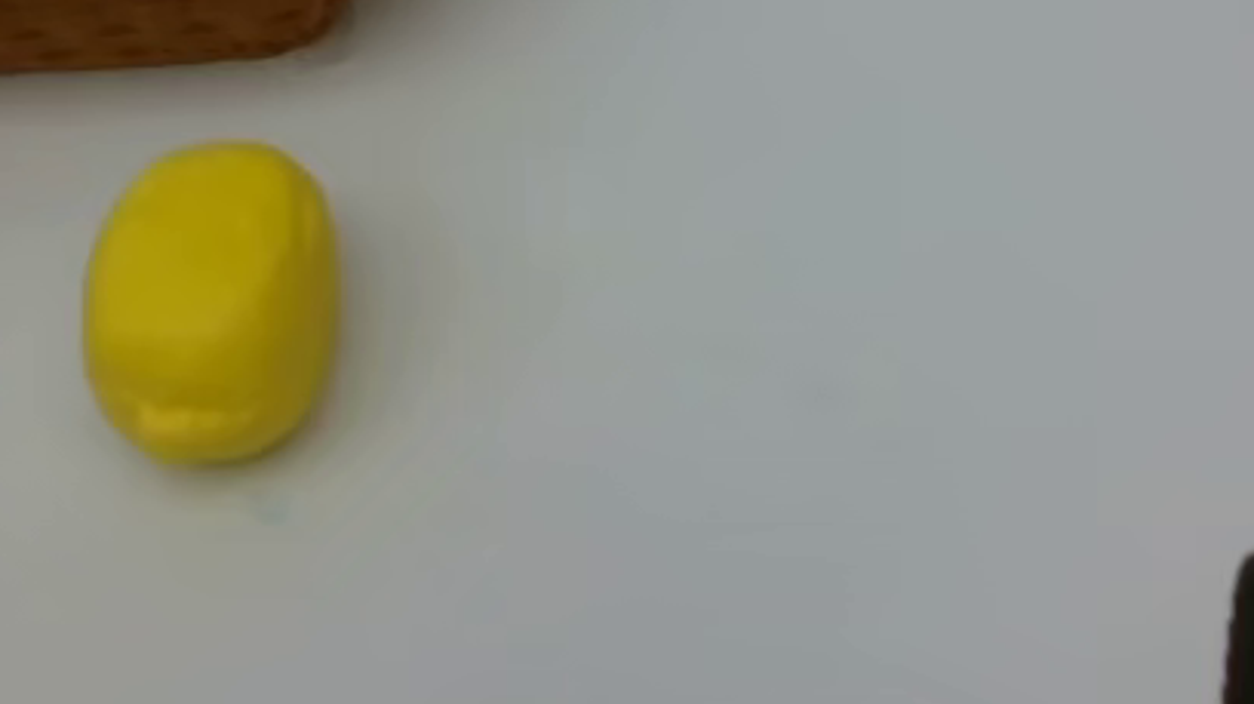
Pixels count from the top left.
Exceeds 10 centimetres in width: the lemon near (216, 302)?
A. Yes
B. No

B

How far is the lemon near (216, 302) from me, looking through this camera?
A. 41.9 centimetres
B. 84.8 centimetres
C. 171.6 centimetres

A

